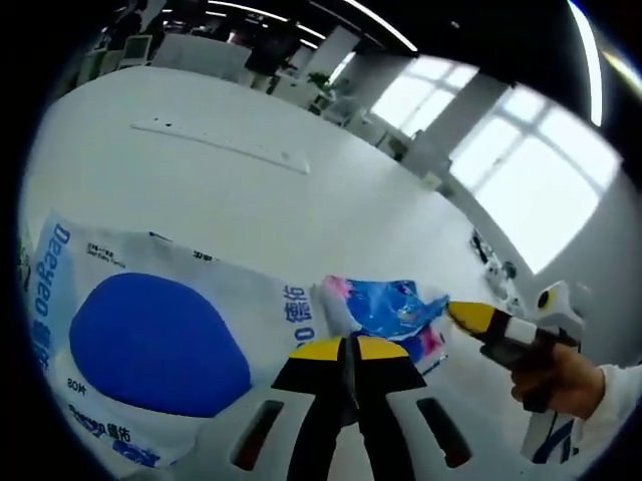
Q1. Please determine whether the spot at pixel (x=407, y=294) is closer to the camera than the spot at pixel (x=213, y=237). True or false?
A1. False

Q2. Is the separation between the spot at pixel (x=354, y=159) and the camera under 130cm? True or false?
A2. True

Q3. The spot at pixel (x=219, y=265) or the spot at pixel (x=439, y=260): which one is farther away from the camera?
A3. The spot at pixel (x=439, y=260)

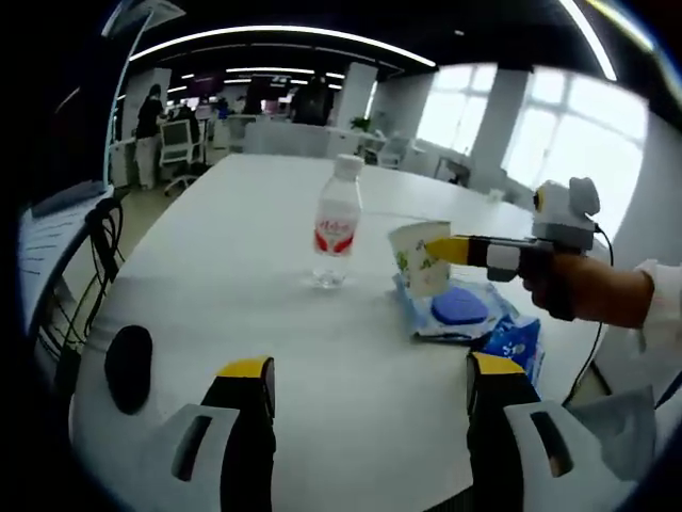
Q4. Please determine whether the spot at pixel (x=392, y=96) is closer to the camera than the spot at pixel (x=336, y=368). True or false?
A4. False

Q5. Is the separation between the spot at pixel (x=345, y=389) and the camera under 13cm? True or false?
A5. False

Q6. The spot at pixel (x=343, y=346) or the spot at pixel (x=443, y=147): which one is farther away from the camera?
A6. The spot at pixel (x=443, y=147)

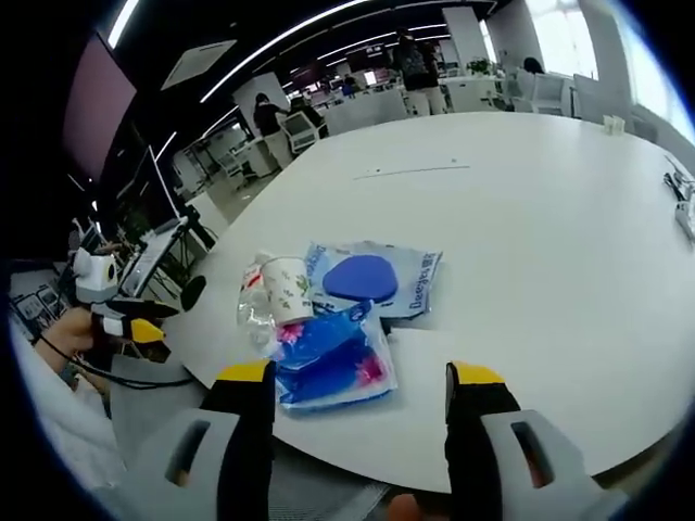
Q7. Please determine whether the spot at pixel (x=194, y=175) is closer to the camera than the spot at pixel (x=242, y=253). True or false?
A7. False

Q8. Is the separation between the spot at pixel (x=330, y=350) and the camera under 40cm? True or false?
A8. True

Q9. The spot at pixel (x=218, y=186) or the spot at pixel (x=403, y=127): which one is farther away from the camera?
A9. The spot at pixel (x=218, y=186)

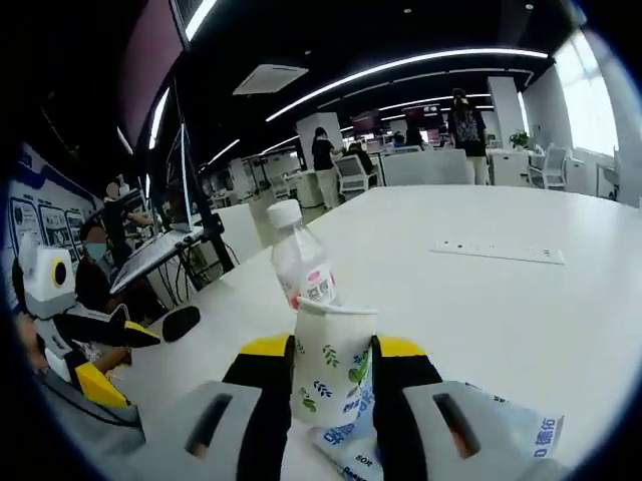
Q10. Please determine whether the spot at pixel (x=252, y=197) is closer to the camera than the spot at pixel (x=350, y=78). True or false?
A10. False

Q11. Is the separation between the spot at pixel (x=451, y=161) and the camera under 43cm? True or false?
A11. False

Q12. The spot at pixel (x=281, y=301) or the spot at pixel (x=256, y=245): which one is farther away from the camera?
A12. The spot at pixel (x=256, y=245)

